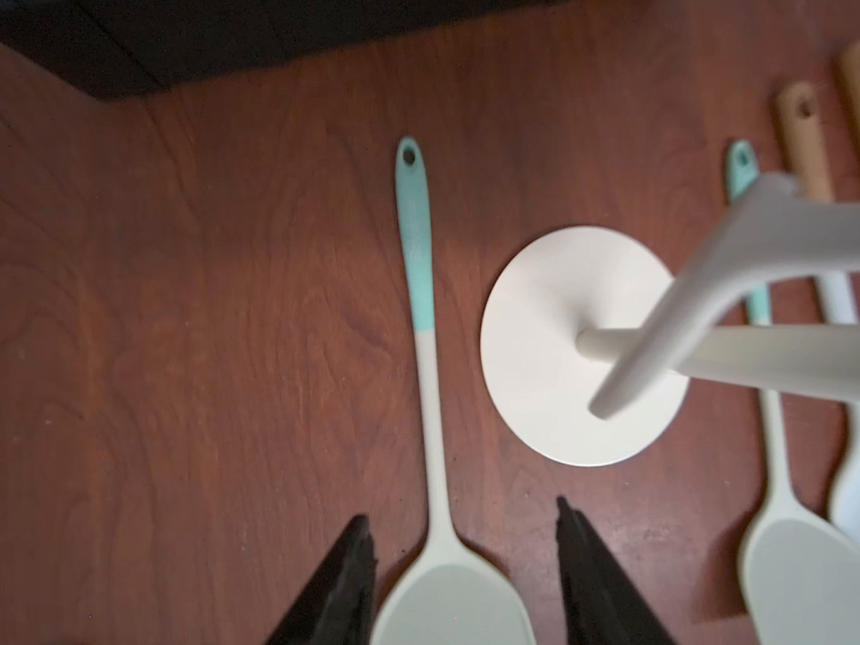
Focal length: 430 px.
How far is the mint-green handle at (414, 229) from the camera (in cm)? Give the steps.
True size ~ 10.9 cm
Opposite edges: (408, 137), (422, 330)
Size in the image = sqrt((422 - 408)**2 + (330 - 137)**2) = 194 px
Depth = focal length * true size / size in the image = 430 * 10.9 / 194 = 24.2 cm
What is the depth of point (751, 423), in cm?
28.1
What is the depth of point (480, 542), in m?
0.254
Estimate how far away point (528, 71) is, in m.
0.278
